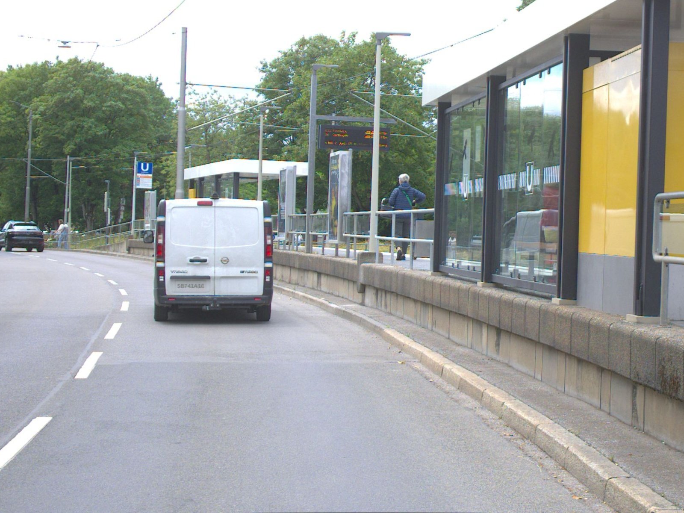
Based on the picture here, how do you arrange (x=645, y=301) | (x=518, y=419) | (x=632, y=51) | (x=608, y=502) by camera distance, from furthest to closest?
1. (x=632, y=51)
2. (x=518, y=419)
3. (x=645, y=301)
4. (x=608, y=502)

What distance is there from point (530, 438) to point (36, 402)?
4.49 meters

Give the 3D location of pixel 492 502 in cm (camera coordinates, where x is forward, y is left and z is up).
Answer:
(834, -86, -139)

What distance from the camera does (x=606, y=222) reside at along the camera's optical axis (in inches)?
475

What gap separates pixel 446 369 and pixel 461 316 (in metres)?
2.77

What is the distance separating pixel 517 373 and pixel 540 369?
1.90 feet

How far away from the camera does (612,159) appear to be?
38.4ft

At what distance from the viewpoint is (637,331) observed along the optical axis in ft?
32.9

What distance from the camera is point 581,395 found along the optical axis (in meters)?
11.9

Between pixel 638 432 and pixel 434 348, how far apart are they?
7362 millimetres

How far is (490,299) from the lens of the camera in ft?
51.3

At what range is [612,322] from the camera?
10983 mm

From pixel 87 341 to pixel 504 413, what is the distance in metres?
8.87

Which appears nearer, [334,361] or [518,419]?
[518,419]

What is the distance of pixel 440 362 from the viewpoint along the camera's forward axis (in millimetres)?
15930

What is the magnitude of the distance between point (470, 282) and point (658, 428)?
8.71 meters

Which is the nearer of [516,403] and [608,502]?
[608,502]

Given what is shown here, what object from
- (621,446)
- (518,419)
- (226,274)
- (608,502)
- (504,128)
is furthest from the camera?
(226,274)

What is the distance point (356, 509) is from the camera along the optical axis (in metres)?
8.20

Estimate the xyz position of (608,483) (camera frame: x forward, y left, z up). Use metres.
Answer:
(8.39, -1.53, -1.29)

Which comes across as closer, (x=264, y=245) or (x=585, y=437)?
(x=585, y=437)

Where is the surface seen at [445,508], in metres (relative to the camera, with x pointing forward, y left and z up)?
(8.25, -0.58, -1.41)

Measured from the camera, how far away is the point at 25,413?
12109mm
